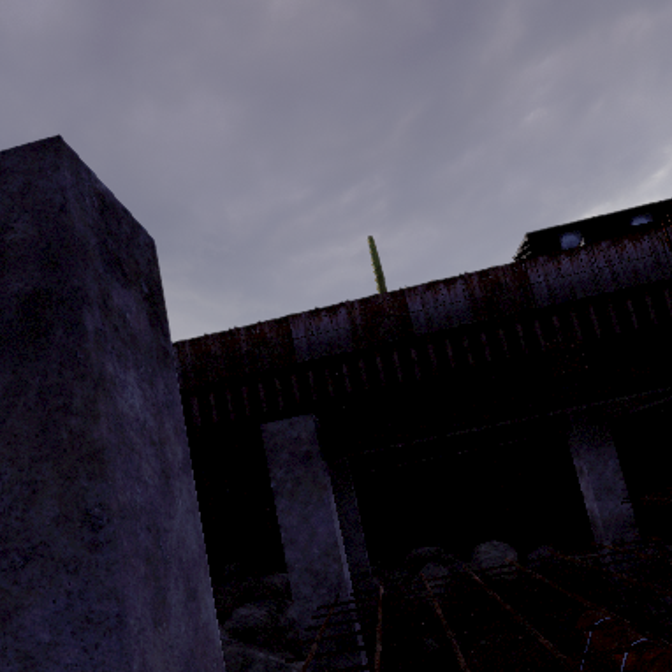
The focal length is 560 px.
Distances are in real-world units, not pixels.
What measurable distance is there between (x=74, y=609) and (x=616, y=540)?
36.6 feet

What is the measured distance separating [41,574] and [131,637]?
254 mm

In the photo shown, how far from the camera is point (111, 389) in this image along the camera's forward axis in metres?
1.38

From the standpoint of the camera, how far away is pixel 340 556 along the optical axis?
5.80 m

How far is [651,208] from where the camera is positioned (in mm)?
24745

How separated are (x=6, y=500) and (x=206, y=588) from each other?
2.27 ft

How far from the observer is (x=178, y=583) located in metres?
1.46

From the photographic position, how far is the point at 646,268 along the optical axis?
18.9 meters

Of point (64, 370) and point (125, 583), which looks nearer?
point (125, 583)

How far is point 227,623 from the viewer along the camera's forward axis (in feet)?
35.5

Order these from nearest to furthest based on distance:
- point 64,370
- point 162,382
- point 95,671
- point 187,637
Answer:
1. point 95,671
2. point 64,370
3. point 187,637
4. point 162,382

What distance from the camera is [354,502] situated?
10.7 m

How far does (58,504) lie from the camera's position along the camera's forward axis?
4.02 feet

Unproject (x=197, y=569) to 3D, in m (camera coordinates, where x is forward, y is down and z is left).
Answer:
(1.63, 0.72, 0.43)

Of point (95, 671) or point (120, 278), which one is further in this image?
point (120, 278)

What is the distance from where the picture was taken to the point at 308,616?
18.6ft

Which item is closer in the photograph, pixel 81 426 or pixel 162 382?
pixel 81 426

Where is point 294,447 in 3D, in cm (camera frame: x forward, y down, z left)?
(618, 127, 49)

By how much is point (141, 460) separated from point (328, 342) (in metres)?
17.7

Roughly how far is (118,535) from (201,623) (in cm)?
53

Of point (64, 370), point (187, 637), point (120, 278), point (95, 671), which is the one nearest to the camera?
point (95, 671)

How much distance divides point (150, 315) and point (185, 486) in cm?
56

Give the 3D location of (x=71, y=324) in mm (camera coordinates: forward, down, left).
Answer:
(1342, -22, 641)
